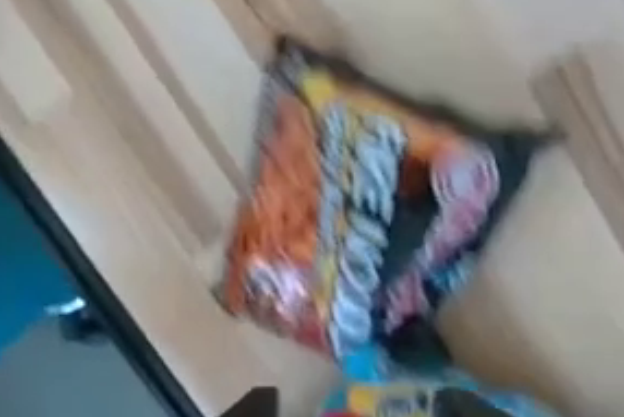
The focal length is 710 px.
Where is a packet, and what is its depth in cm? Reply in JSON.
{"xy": [385, 186], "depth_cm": 26.1}
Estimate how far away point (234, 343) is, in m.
0.363
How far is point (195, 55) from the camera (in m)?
0.313
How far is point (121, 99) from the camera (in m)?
0.333
